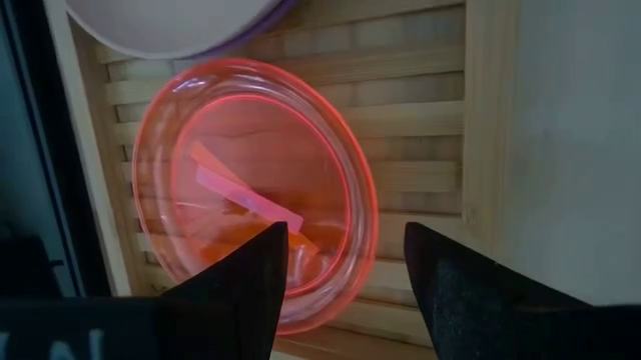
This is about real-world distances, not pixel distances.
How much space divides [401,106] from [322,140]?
4.1 centimetres

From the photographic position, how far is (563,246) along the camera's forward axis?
140 mm

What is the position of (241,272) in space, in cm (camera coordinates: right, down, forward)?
(-1.7, 1.9, 7.0)

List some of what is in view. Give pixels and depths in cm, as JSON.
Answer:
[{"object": "translucent orange plate", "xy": [250, 191], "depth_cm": 18.5}]

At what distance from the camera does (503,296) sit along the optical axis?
61 millimetres

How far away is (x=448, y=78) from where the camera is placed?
5.28 inches

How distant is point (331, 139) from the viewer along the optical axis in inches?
6.16

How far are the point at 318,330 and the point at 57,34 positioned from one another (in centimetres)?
24.9

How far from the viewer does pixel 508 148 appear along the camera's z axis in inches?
5.47

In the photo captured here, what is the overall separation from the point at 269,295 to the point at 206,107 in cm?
13.4

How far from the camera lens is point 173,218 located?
0.21 m

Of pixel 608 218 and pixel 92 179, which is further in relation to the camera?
pixel 92 179

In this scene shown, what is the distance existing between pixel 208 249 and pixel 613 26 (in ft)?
0.73

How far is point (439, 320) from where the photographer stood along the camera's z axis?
0.08 m

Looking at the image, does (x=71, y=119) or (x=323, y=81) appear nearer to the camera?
(x=323, y=81)

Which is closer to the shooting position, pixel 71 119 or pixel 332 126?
pixel 332 126

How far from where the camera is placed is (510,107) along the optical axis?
5.30 inches

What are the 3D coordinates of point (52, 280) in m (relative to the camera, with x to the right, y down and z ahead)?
(-0.234, 0.084, 0.278)
